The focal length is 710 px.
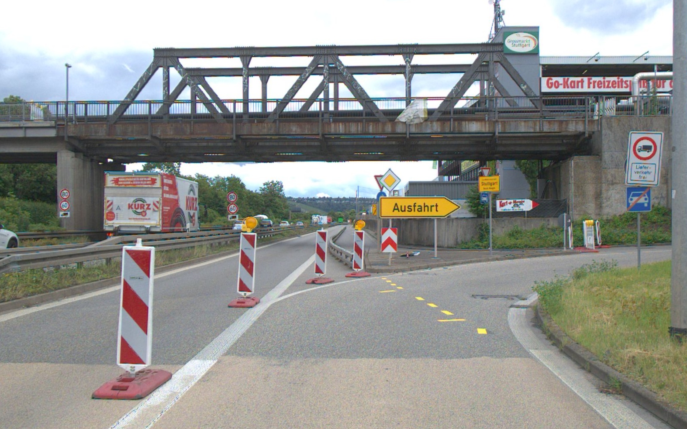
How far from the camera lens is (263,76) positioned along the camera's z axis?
161 ft

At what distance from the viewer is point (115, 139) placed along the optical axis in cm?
4347

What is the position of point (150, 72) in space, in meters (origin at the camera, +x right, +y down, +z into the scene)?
(-11.99, -8.43, 44.32)

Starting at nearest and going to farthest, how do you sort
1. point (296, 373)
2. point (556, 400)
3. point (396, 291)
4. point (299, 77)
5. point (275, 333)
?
1. point (556, 400)
2. point (296, 373)
3. point (275, 333)
4. point (396, 291)
5. point (299, 77)

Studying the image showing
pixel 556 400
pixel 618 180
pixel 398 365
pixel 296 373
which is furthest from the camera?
pixel 618 180

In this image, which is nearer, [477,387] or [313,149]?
[477,387]

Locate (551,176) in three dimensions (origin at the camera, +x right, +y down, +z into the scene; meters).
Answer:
(13.24, -2.27, 44.41)

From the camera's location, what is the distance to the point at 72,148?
44.0m

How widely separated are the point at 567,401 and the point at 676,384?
0.93 metres

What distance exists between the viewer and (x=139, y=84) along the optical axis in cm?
4437

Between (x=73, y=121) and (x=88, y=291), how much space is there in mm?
29885

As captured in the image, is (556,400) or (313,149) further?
(313,149)

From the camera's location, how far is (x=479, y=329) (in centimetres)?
1026

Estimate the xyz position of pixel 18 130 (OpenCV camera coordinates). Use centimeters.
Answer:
(-1924, -476, 4254)

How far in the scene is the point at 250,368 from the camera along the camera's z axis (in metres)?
7.55

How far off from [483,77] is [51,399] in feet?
146

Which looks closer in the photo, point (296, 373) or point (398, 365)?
point (296, 373)

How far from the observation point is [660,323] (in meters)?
8.31

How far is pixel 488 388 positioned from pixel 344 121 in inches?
1600

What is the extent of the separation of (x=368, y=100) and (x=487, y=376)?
112 feet

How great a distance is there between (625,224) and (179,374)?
34.1m

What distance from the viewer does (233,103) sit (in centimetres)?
4357

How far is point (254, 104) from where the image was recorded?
1621 inches
